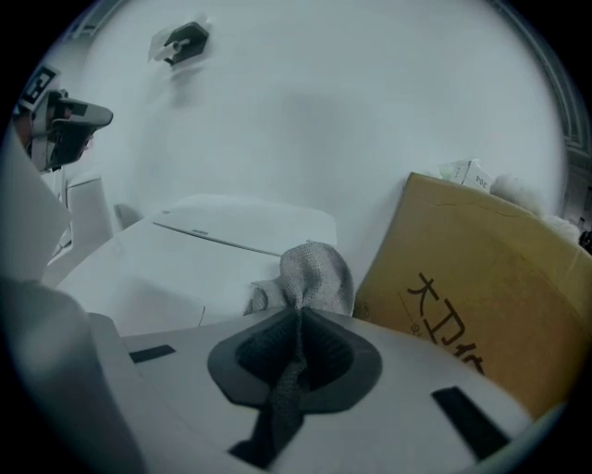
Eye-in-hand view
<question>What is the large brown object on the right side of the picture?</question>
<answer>A cardboard box</answer>
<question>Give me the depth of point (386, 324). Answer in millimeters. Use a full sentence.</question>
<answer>Point (386, 324) lies at roughly 333 millimeters from the camera.</answer>
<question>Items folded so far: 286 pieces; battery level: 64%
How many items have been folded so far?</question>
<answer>So far, 286 pieces have been folded.</answer>
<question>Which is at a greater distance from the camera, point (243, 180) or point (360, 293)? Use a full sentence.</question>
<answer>Of point (243, 180) and point (360, 293), the more remote from the camera is point (360, 293).</answer>
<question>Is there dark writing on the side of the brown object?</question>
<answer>Yes, there is.</answer>
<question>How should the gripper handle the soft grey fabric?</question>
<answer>Pinch a fold of it firmly and lift slowly so it doesn't slip or snag.</answer>
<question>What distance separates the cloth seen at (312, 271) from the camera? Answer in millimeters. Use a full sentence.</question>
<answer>The camera sees the cloth seen at (312, 271) at a depth of 121 millimeters.</answer>
